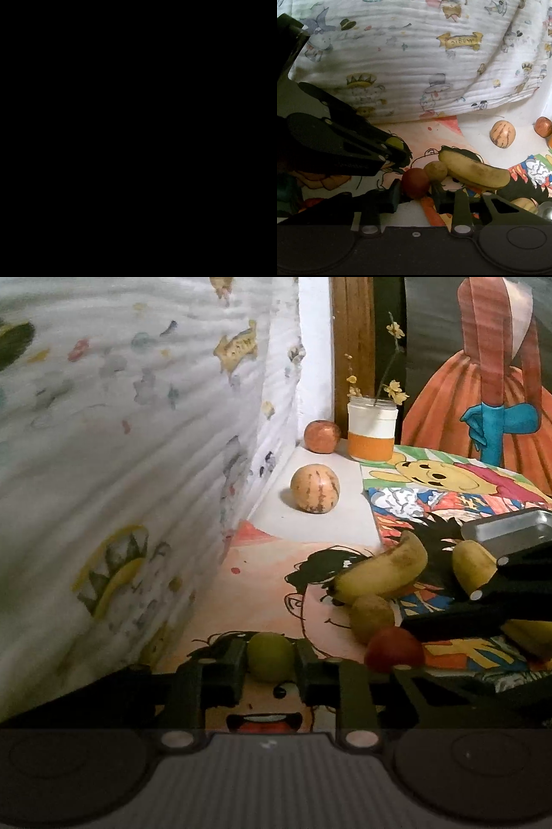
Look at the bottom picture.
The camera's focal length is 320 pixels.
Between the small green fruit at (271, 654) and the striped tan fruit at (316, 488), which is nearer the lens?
the small green fruit
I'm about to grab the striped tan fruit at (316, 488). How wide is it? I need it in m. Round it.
roughly 0.05 metres
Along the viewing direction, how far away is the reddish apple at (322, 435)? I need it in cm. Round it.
roughly 49 centimetres
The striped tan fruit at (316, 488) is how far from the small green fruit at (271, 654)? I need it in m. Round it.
roughly 0.20 metres
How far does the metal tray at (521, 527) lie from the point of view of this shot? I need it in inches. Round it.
roughly 11 inches
